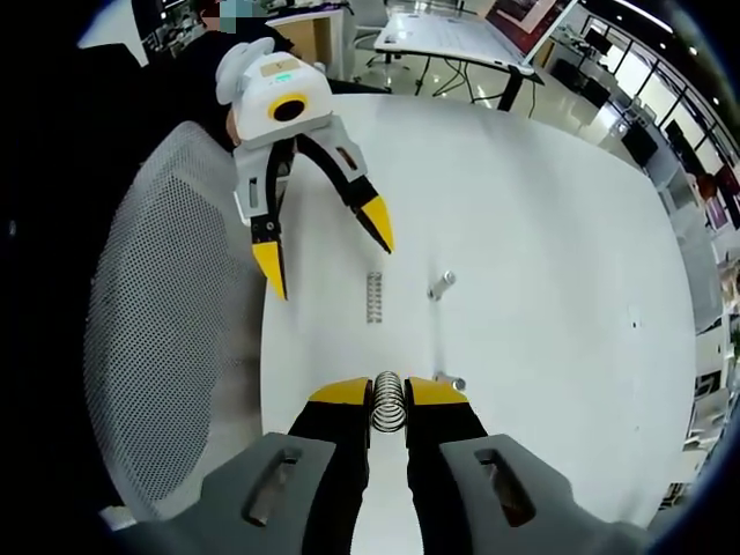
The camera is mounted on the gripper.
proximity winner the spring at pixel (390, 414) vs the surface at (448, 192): The spring at pixel (390, 414)
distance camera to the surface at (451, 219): 11.8 inches
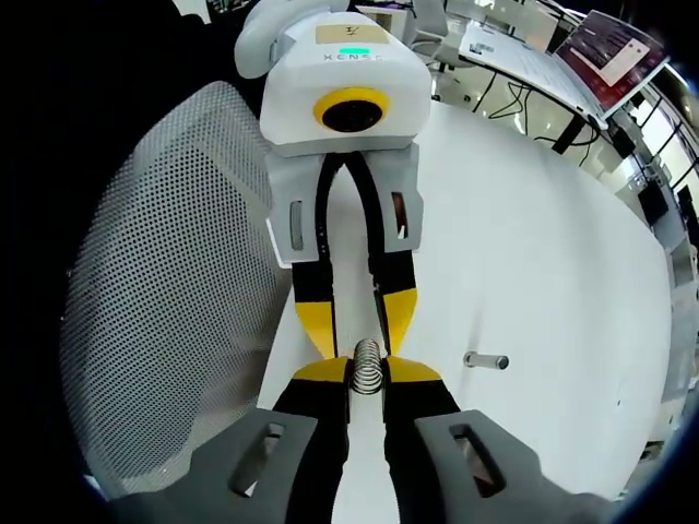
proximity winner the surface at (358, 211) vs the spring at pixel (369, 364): The spring at pixel (369, 364)
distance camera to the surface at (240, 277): 7.8 inches
